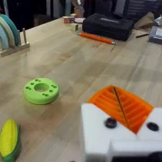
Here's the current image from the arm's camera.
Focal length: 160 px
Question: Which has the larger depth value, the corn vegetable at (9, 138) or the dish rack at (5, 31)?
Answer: dish rack

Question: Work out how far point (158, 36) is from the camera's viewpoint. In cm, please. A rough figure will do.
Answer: 79

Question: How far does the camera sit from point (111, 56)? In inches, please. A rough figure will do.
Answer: 25

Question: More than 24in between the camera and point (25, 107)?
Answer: no

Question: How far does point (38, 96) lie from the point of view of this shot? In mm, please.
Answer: 387

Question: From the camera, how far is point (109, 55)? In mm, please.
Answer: 652

